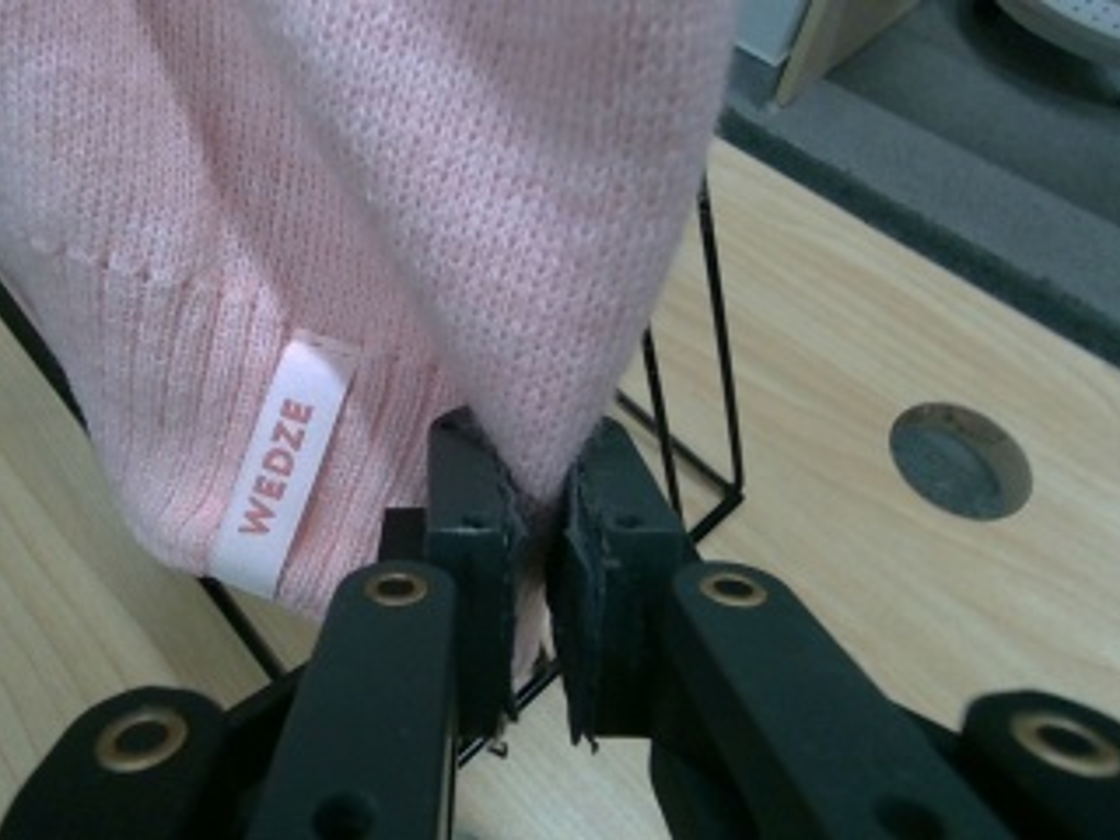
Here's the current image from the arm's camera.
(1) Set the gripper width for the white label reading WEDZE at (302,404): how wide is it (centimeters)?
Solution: 1.2
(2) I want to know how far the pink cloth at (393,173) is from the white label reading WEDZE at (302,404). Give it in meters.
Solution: 0.052
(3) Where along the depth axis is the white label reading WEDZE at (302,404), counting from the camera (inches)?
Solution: 4.9
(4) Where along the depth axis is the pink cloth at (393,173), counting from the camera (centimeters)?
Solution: 8.2
